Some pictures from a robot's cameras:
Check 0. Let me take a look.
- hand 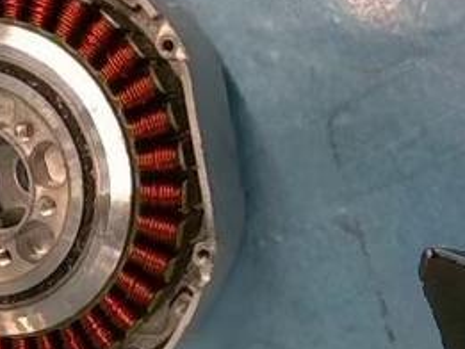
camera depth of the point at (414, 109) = 13.8 cm
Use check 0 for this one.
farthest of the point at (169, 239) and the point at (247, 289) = The point at (247, 289)
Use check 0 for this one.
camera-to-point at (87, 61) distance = 12.6 cm
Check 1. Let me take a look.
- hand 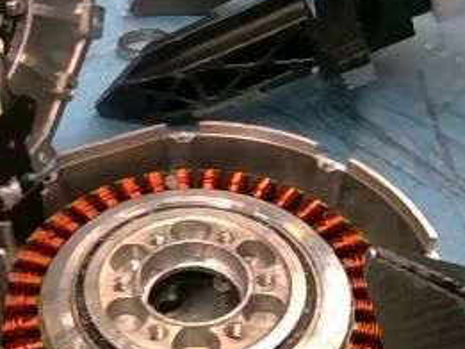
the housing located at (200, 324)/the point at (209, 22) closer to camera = The housing located at (200, 324)
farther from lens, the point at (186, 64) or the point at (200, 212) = The point at (186, 64)
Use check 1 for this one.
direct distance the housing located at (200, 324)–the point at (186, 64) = 10.6 cm
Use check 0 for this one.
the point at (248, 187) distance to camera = 14.8 cm
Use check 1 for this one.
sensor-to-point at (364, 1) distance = 21.6 cm
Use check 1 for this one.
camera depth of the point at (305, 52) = 21.5 cm
